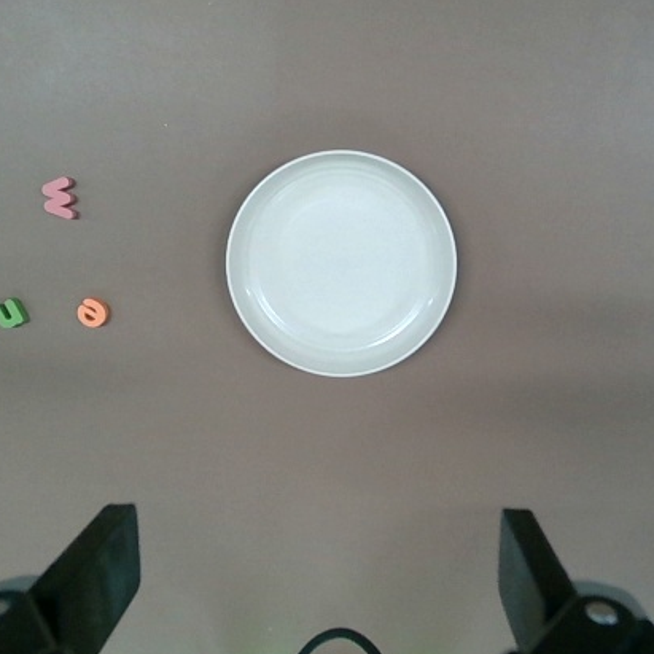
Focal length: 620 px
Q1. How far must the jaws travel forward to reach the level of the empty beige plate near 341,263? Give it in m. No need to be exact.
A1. 0.40

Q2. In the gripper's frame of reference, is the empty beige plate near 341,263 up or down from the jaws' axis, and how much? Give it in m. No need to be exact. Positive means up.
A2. 0.05

